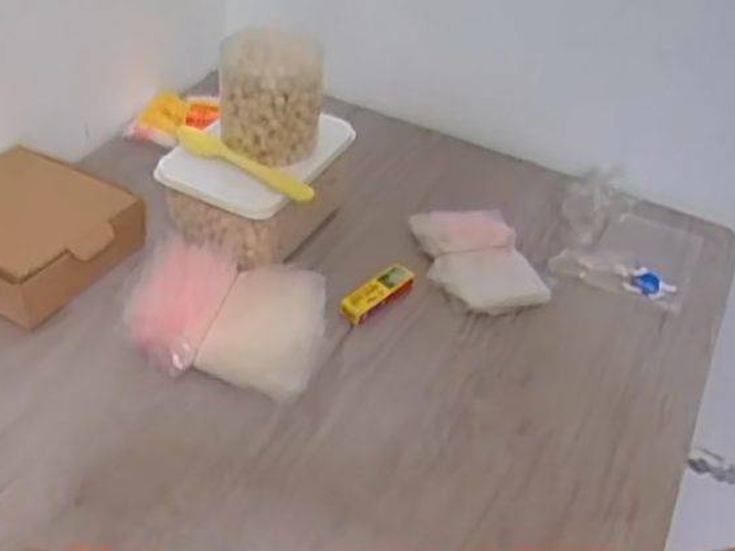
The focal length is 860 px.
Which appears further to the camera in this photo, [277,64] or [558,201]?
[558,201]

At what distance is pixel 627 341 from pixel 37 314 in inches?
22.56

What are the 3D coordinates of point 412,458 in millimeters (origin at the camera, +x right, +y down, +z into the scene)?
(38, 157, 737)

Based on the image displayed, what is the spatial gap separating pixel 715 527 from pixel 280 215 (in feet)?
3.070

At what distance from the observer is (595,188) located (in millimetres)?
1079

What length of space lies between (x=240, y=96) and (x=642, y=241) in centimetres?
50.0

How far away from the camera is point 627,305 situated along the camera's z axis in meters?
0.926

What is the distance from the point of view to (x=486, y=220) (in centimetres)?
97.5

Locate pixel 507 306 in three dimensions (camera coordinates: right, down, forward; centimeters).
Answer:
(14.4, 3.2, 88.4)

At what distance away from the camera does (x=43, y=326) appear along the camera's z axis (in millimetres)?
769

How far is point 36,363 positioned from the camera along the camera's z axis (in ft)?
2.441

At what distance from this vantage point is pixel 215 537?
643mm

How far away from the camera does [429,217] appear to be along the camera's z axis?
3.163ft

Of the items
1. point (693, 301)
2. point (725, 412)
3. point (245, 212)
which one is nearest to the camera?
point (245, 212)

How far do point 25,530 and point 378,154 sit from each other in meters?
0.721

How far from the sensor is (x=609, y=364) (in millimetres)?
853

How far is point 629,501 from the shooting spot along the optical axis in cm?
72.0

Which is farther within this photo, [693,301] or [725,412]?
[725,412]

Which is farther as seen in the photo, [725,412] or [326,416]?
[725,412]

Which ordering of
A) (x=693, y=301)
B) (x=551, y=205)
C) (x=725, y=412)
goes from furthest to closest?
(x=725, y=412), (x=551, y=205), (x=693, y=301)

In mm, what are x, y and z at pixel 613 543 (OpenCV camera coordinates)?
(197, 215, 692)

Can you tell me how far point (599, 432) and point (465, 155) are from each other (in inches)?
19.30

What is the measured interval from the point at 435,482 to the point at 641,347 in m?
0.290
